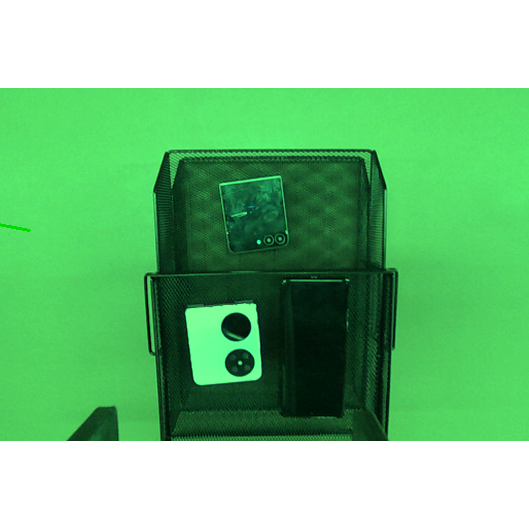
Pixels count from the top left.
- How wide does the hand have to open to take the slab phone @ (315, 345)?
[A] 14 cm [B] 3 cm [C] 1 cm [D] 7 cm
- [D]
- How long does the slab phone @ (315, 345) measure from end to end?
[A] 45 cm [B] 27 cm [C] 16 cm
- [C]
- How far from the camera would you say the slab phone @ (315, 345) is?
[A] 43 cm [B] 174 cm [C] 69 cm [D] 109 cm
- [A]
